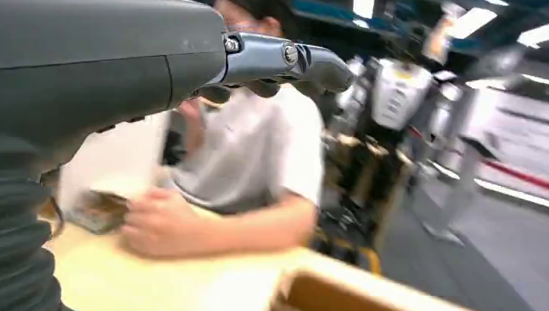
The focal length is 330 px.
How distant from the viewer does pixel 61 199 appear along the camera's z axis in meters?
0.423

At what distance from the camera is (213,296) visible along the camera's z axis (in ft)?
1.263

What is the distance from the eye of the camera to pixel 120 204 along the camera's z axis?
1.622ft

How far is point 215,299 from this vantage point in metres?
0.382

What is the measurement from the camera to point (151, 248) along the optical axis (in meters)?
0.422

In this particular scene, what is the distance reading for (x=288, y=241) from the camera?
517 millimetres

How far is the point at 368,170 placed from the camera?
7.728ft
